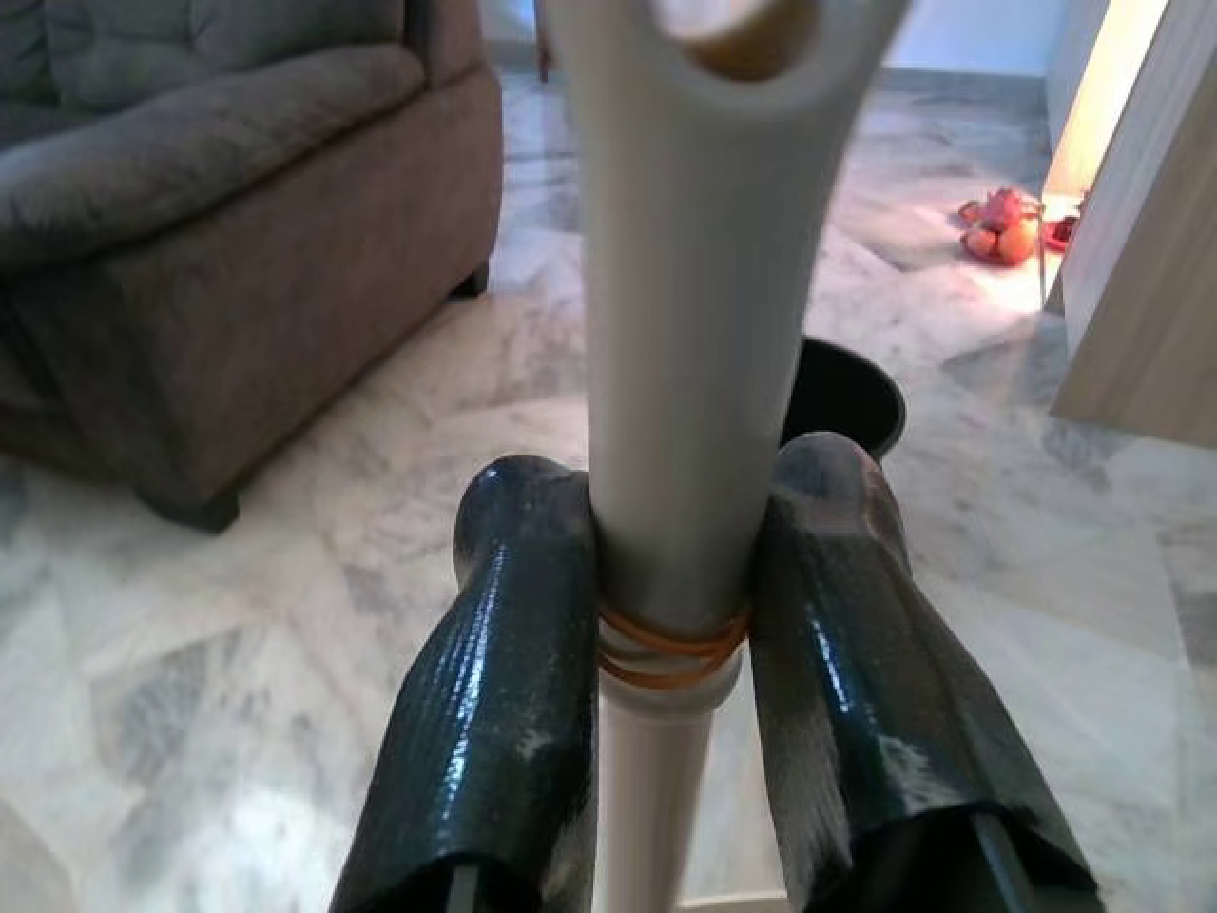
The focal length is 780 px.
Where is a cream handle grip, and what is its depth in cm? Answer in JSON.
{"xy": [708, 179], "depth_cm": 7.0}
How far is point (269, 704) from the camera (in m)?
0.920
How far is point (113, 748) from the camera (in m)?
0.881
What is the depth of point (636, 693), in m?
0.099
